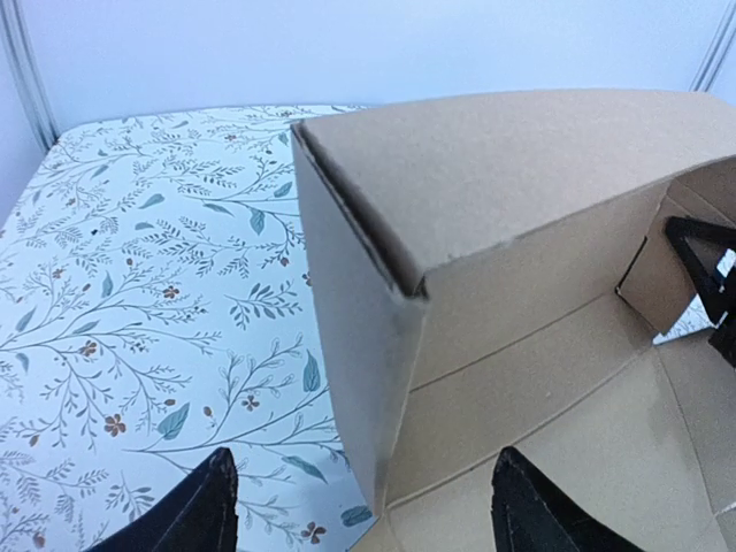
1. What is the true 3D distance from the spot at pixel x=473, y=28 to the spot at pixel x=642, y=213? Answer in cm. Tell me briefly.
The spot at pixel x=473, y=28 and the spot at pixel x=642, y=213 are 40.6 centimetres apart.
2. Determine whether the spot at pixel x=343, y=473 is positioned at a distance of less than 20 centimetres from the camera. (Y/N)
N
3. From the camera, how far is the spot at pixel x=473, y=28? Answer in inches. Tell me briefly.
Measured from the camera, the spot at pixel x=473, y=28 is 18.8 inches away.
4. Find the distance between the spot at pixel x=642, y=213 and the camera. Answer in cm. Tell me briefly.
Seen from the camera, the spot at pixel x=642, y=213 lies at a depth of 21.7 centimetres.
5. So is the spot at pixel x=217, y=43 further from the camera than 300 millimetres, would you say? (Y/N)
Y
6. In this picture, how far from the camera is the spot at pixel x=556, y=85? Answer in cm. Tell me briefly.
The spot at pixel x=556, y=85 lies at roughly 55.8 centimetres from the camera.
